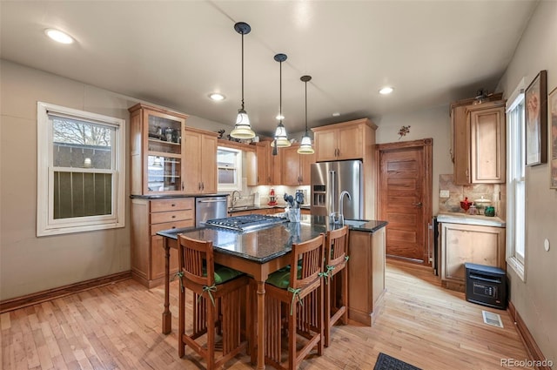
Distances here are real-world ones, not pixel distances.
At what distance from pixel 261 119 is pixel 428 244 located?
11.9 ft

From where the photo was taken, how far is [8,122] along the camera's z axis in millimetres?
2570

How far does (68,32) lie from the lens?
207 centimetres

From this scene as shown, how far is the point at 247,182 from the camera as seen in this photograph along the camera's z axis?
5.30m

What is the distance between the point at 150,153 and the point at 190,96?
0.99 metres

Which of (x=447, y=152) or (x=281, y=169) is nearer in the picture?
(x=447, y=152)

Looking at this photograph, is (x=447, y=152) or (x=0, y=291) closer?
(x=0, y=291)

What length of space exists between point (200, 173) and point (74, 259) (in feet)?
6.49

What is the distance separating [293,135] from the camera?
5.79m

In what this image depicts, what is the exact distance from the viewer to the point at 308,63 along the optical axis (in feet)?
8.32

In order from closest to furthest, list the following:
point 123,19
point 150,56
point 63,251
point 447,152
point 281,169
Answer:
point 123,19 < point 150,56 < point 63,251 < point 447,152 < point 281,169

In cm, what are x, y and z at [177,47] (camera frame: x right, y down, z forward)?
(-95, -129, 227)

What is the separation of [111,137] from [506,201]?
498cm

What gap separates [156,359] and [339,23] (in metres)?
2.99

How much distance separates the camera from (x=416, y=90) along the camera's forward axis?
10.7 ft

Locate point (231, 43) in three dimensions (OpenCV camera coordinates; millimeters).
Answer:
(-426, -1290, 2219)

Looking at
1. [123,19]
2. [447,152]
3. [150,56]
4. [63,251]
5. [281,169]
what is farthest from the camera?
[281,169]

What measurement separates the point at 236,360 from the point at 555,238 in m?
2.33

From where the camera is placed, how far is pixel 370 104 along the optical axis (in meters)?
3.83

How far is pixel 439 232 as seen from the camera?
3.20 meters

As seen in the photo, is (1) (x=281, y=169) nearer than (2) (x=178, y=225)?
No

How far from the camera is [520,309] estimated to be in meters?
2.20

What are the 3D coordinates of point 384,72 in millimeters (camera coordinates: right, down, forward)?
(1205, -1279, 2764)
